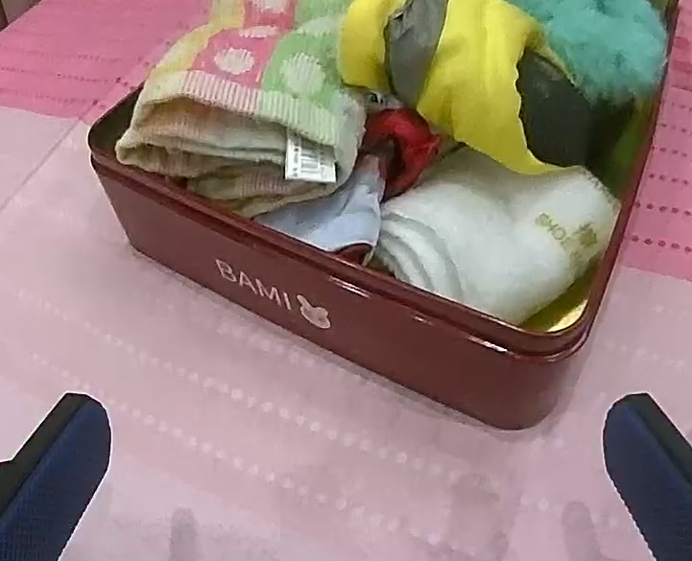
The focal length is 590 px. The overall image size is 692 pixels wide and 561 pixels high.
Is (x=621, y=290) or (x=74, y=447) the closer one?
(x=74, y=447)

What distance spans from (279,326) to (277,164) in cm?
5.8

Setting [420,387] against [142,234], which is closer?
[420,387]

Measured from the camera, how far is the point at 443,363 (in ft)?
0.517

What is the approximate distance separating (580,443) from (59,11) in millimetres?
427

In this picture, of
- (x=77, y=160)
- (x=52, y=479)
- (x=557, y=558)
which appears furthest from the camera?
(x=77, y=160)

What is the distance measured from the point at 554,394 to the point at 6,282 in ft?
0.690

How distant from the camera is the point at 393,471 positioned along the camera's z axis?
0.165m

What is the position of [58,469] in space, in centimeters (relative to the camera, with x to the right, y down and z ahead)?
(-4.8, 3.3, 8.8)

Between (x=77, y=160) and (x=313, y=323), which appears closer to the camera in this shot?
(x=313, y=323)

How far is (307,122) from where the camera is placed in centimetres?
15.8

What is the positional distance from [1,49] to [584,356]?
0.410m

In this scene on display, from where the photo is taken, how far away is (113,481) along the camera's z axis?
0.167m

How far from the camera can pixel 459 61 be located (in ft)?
0.509

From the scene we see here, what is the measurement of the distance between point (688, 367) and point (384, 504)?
0.111m

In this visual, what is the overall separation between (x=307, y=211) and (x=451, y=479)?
0.088 metres

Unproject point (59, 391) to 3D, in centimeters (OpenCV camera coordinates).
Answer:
(-9.9, 4.0, 18.6)

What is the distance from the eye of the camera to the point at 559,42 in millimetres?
192

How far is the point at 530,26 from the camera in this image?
0.546 feet

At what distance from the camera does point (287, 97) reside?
0.161 metres

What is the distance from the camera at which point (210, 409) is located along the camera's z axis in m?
0.181

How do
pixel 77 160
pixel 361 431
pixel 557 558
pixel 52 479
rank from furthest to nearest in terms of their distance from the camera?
pixel 77 160 > pixel 361 431 > pixel 557 558 > pixel 52 479

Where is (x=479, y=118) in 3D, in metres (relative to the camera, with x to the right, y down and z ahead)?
(0.038, -0.046, 0.163)
